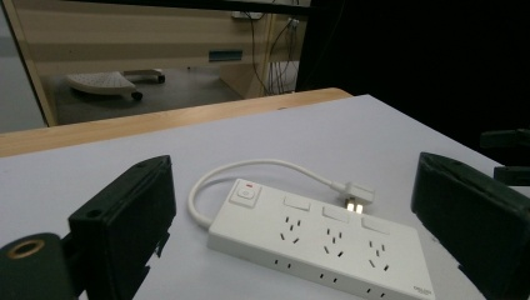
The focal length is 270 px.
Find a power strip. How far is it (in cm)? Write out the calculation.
Pixel: (351, 251)
Edge pixels: (218, 213), (427, 274)
Apparent size = sqrt((427 - 218)^2 + (274 - 213)^2) = 218 px
Physical size: about 21.1 cm
Depth = focal length * physical size / apparent size = 270 * 21.1 / 218 = 26.1 cm
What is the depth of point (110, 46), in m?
1.222
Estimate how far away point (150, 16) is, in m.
1.238
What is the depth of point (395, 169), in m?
0.438
